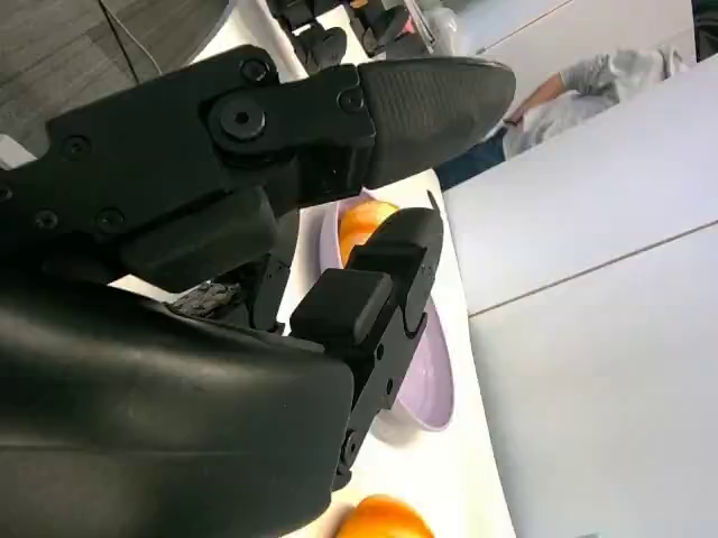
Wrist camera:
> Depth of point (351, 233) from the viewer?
~32.1 cm
